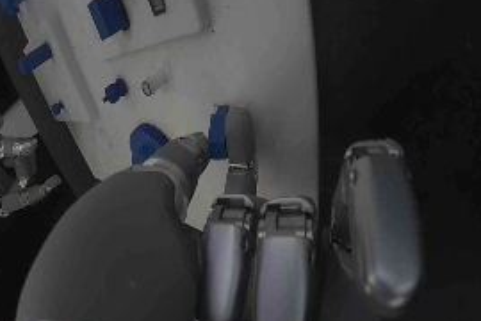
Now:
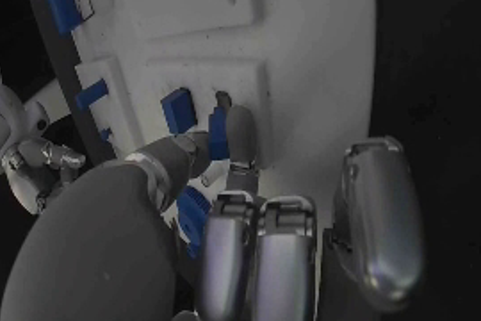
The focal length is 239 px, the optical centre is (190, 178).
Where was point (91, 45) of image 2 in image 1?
[34, 15]
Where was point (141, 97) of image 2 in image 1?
[81, 40]
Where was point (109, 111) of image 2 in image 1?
[56, 78]
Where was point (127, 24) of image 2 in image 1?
out of view
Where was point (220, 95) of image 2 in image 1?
out of view
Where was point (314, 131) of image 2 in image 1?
out of view
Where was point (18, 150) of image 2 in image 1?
out of view
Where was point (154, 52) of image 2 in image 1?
out of view
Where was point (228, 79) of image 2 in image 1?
out of view
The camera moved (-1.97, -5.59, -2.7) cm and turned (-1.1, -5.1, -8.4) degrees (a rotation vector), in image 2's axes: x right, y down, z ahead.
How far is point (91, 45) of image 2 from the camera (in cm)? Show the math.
Same point in image 1: (34, 15)
Lens distortion: too large to triangulate
Depth by eye ≈ 27.9 cm
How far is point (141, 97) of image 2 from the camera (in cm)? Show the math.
Same point in image 1: (81, 40)
Lens distortion: too large to triangulate
Depth by eye ≈ 23.5 cm
